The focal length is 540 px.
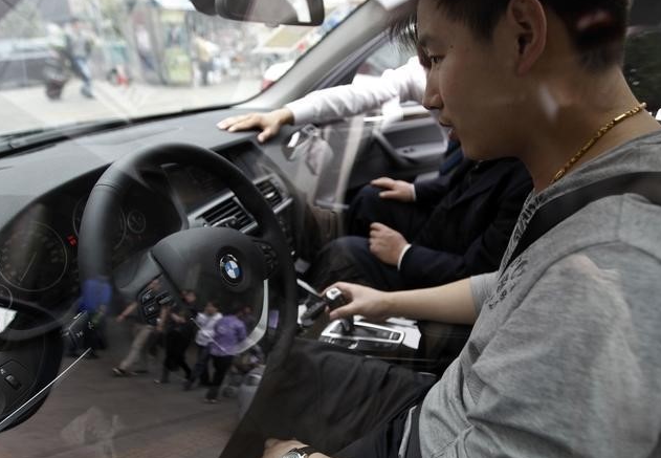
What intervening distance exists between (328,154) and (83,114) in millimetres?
1082

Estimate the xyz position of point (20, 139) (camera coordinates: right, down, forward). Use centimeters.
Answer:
(-73, -21, 130)

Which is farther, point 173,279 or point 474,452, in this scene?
point 173,279

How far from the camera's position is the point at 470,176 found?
68.3 inches

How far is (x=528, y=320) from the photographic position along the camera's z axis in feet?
2.11

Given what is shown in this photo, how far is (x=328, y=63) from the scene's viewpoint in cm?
185

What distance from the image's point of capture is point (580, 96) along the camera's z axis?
75 cm

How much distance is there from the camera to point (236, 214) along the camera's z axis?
1.44 m

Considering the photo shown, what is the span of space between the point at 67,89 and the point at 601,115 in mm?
973

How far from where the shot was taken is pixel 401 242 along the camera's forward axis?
72.3 inches

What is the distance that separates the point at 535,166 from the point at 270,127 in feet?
3.85

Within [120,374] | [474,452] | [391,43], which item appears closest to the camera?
[474,452]

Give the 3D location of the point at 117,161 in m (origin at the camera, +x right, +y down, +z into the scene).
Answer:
(-0.45, -0.14, 1.17)

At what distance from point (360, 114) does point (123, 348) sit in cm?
139

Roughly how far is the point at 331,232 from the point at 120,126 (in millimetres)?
873

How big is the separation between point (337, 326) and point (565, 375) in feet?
3.17

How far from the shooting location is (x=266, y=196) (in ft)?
5.82

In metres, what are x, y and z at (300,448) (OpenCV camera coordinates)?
(-0.06, 0.43, 1.04)

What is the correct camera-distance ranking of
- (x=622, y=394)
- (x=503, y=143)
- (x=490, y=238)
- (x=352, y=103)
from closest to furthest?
(x=622, y=394) < (x=503, y=143) < (x=490, y=238) < (x=352, y=103)

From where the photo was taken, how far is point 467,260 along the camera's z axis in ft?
5.12

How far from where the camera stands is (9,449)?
904 millimetres

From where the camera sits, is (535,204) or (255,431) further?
(255,431)

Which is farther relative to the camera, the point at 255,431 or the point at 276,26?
the point at 276,26
